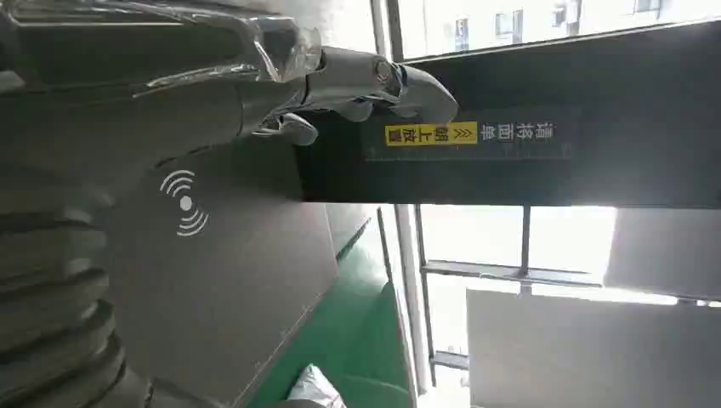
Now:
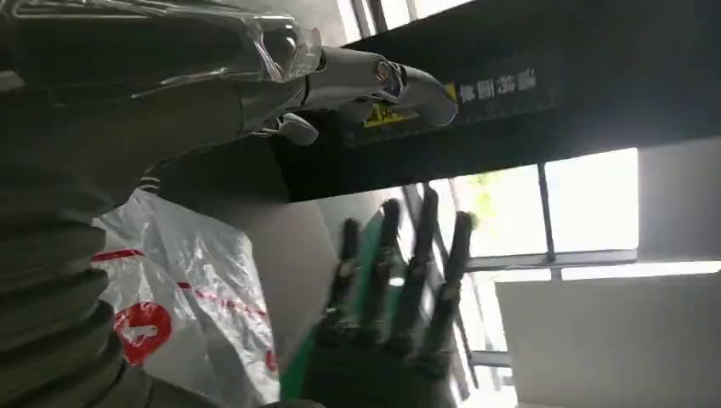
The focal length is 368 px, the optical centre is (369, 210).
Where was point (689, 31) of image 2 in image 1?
[693, 117]
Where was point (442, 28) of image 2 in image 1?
[476, 69]
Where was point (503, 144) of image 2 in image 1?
[513, 183]
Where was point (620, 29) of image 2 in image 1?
[635, 103]
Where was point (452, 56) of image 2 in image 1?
[480, 96]
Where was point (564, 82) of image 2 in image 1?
[577, 138]
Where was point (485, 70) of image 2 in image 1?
[506, 114]
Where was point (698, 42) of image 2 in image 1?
[698, 128]
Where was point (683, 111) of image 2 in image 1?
[675, 184]
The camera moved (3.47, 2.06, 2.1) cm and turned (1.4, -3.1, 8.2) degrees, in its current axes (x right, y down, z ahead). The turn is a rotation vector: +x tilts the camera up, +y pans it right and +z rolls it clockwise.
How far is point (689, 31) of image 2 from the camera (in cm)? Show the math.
Same point in image 1: (693, 117)
Lens distortion: small
Corrected for the turn = (693, 117) rotated by (-1.4, 3.1, -8.2) degrees = (710, 74)
Disparity in y = 74 - 31 = 43 px
Pixels from centre = 74 - 210 = -136 px
Depth = (focal length × move down - pixels from centre × move ahead) / disparity = (368 × 2.06 - (-136) × 2.1) / 43 = (758.08 - (-285.6)) / 43 = 1043.68 / 43 = 24.3 cm
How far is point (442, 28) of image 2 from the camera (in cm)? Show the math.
Same point in image 1: (476, 69)
Lens distortion: small
Corrected for the turn = (476, 69) rotated by (-1.4, 3.1, -8.2) degrees = (476, 62)
Disparity in x = 476 - 442 = 34 px
Pixels from centre = 476 - 369 = 107 px
Depth = (focal length × move right - pixels from centre × move ahead) / disparity = (368 × 3.47 - 107 × 2.1) / 34 = (1276.96 - 224.7) / 34 = 1052.26 / 34 = 30.9 cm
